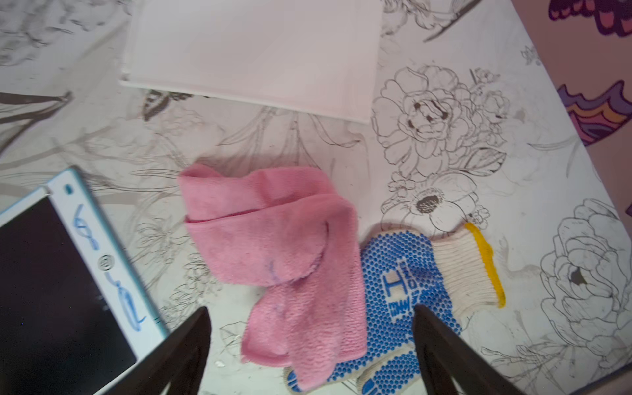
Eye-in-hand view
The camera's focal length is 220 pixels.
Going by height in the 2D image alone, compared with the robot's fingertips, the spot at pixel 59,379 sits lower.
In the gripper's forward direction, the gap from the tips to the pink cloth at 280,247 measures 2.9 inches.
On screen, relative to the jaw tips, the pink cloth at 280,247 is higher.
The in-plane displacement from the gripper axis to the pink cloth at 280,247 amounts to 1.0 inches to the left and 0.9 inches down.
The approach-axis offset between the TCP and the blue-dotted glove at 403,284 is 3.1 inches.
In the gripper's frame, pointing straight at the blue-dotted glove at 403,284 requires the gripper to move down.
